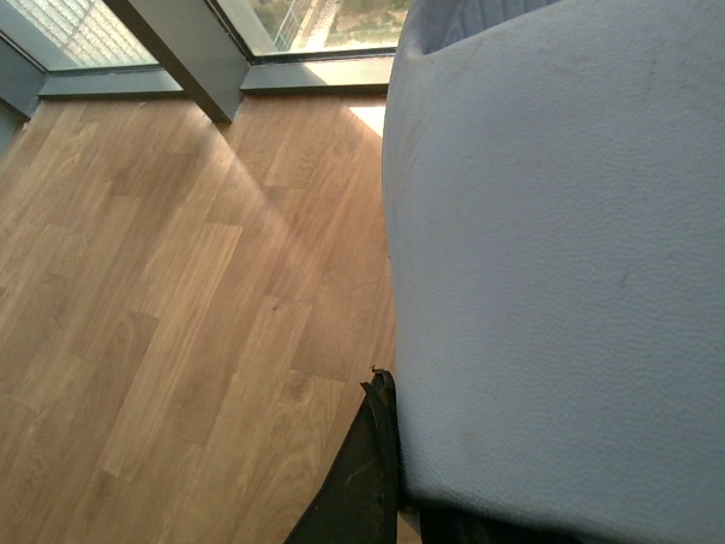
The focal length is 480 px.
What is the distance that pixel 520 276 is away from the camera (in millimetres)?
66

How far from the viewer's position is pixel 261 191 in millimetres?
987

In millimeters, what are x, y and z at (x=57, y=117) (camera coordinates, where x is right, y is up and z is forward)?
(-930, 471, 1448)

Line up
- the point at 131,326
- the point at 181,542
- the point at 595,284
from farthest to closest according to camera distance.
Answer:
the point at 131,326 → the point at 181,542 → the point at 595,284

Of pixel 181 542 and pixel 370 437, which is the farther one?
pixel 181 542

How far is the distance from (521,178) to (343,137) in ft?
3.09

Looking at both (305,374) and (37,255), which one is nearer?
(305,374)

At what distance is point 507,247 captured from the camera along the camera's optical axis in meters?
0.07

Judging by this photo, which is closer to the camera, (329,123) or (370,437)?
(370,437)

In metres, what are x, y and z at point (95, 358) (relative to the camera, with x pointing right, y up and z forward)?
(-0.538, -0.174, 0.949)

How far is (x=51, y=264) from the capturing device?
3.718 feet

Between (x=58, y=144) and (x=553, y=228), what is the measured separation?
1.63m

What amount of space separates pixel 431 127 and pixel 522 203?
2.4 centimetres

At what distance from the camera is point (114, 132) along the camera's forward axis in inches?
51.02

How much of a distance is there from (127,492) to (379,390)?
2.876 feet

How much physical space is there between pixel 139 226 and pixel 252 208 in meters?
0.30

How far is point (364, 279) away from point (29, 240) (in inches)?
37.55

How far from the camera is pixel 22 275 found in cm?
115.3

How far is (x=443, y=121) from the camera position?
8.1cm

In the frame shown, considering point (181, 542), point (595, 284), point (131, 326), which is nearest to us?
point (595, 284)

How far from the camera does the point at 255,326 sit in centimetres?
83.5

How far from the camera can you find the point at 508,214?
0.07 meters

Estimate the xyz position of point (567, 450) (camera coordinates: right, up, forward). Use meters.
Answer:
(0.026, -0.023, 0.061)
